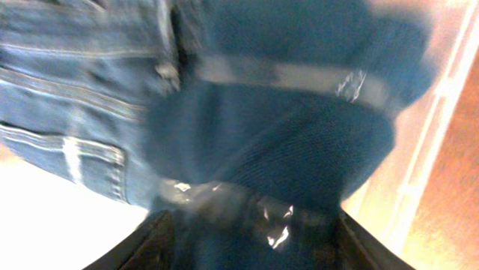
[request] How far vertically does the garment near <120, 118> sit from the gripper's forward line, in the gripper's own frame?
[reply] 0.3 cm up
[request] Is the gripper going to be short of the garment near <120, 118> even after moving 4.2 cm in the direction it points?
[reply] yes
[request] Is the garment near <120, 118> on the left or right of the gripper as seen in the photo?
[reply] left
